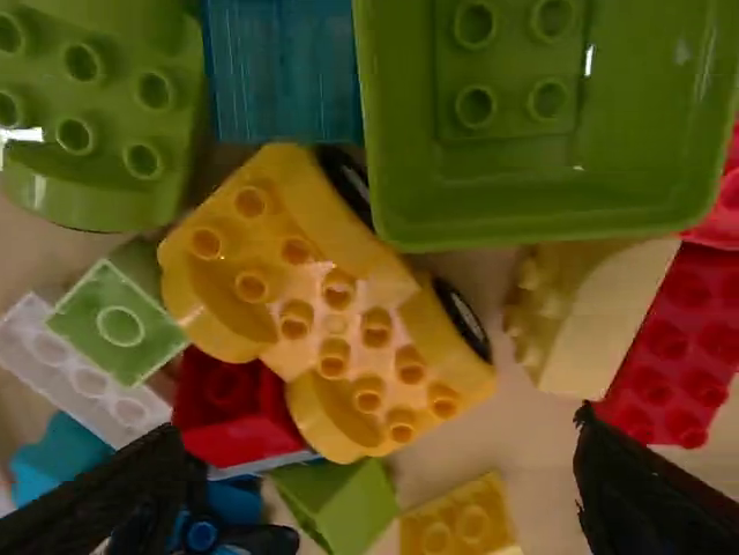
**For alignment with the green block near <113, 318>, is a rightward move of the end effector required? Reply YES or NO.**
NO

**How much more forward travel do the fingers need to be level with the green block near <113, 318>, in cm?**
4.1 cm from the fingertips.

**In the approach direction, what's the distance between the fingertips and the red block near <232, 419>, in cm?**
Still 3.1 cm.

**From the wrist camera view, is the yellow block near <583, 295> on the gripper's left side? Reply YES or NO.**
NO

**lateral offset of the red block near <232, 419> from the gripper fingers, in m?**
0.044 m left to line up with the red block near <232, 419>.

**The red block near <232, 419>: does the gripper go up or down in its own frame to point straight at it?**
In the end effector's frame, the vertical direction toward the red block near <232, 419> is down.

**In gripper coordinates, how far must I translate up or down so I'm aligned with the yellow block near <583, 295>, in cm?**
The up/down offset of the yellow block near <583, 295> from the tool axis, in the gripper frame, is 2.0 cm up.

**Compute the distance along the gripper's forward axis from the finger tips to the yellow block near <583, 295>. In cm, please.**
2.9 cm ahead.

